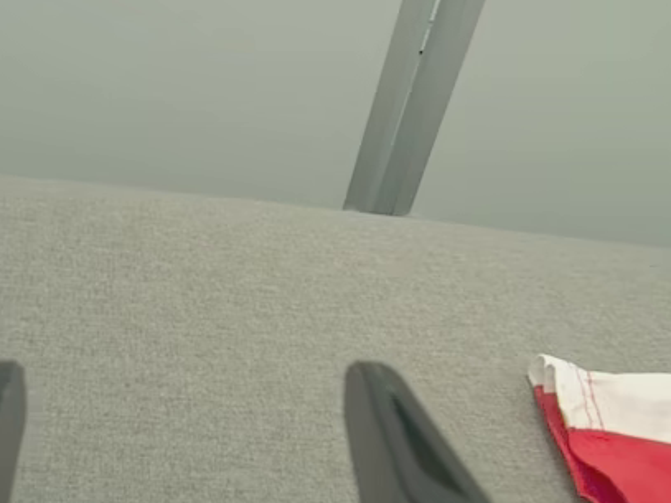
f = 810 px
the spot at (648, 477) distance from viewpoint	0.30 m
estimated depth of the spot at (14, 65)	0.70 m
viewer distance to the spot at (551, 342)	0.41 m
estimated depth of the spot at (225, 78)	0.76 m
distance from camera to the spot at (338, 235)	0.48 m
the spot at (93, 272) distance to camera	0.36 m
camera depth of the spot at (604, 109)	0.87 m
